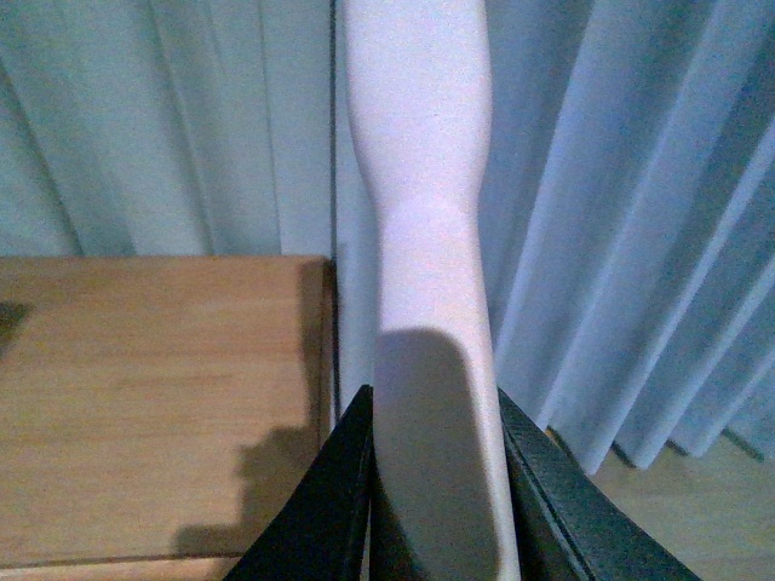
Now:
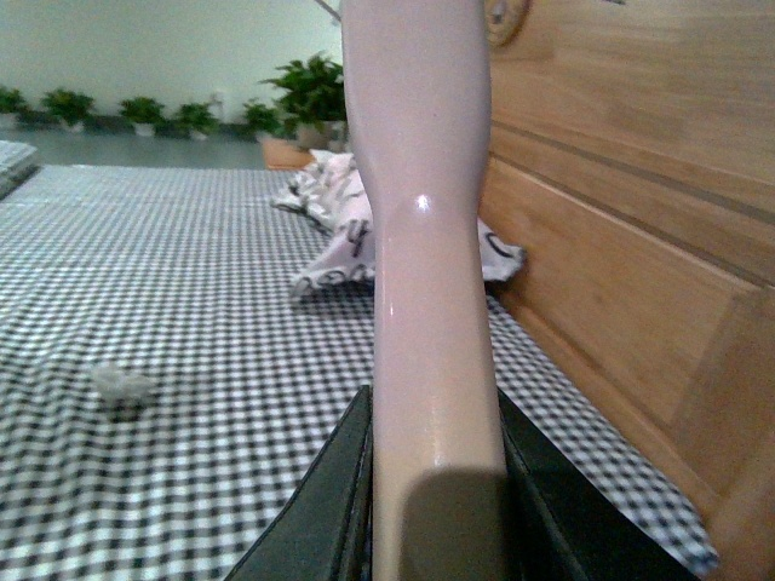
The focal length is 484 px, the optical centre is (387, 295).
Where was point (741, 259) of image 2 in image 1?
out of view
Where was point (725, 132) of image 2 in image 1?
out of view
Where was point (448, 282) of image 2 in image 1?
moved
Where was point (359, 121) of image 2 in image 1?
moved
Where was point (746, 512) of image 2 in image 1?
out of view
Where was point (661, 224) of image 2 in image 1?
out of view
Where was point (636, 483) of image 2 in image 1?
out of view
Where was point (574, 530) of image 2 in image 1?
on the gripper
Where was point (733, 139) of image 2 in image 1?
out of view
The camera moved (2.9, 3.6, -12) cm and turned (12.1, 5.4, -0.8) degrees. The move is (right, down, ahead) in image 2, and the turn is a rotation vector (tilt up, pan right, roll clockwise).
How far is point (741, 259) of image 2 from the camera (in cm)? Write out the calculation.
Same point in image 1: out of view, so can't triangulate
Estimated depth ~ 52.2 cm
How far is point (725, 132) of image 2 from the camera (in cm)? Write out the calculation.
Same point in image 1: out of view, so can't triangulate
Estimated depth ~ 54.2 cm
